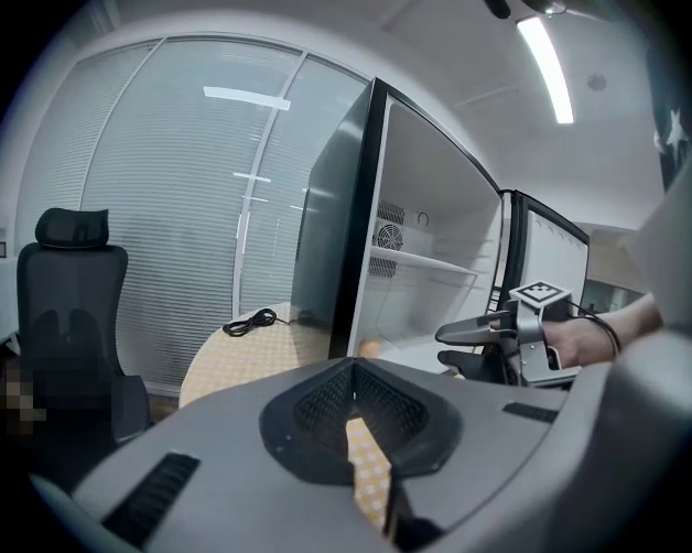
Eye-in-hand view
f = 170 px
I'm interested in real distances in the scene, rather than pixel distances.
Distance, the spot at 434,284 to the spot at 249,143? 106.4 cm
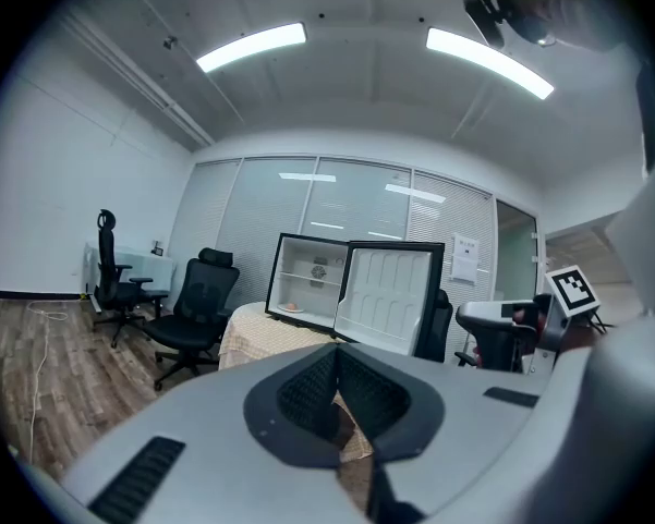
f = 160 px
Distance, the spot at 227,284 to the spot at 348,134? 221.2 cm
